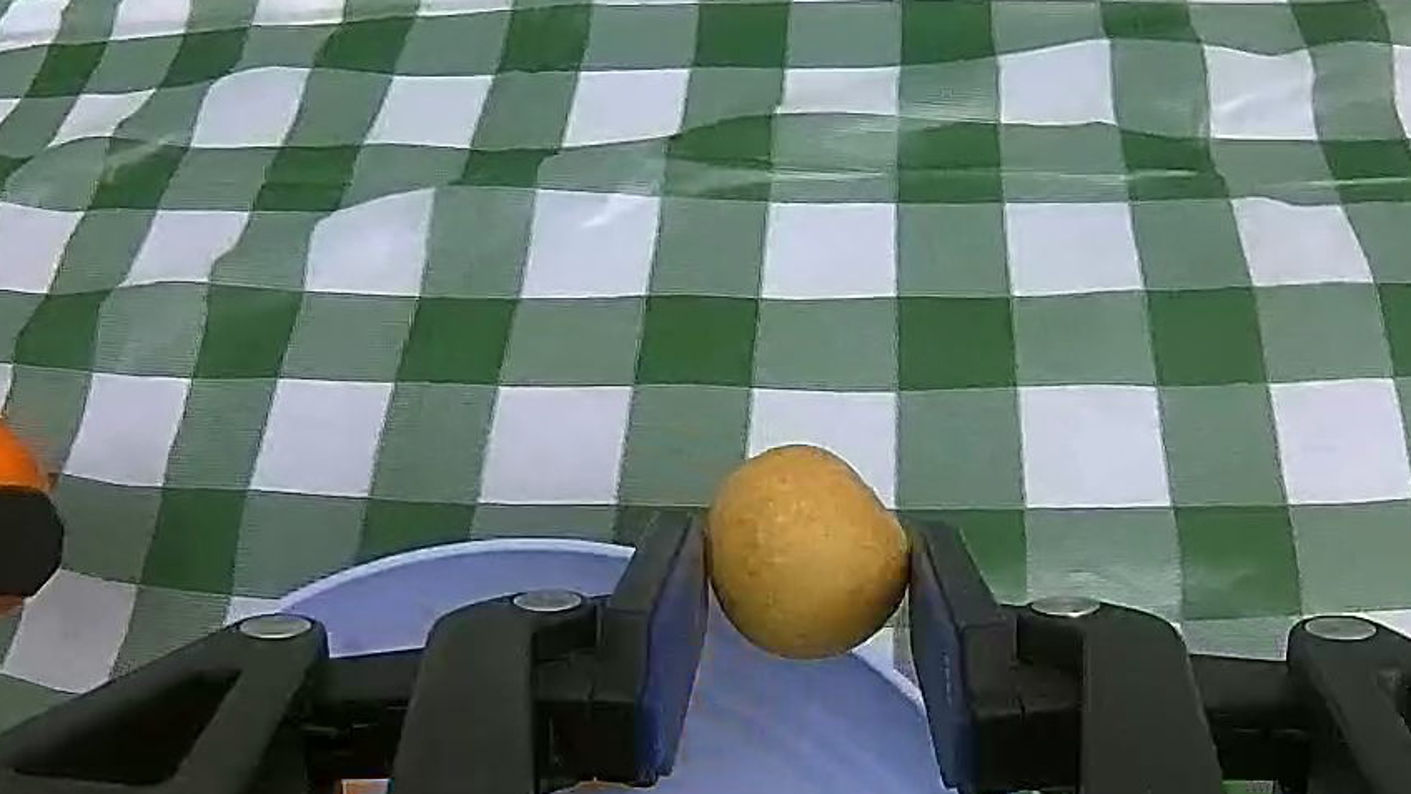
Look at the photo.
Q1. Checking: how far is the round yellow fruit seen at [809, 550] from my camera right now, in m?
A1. 0.125 metres

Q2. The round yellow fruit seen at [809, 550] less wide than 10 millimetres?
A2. No

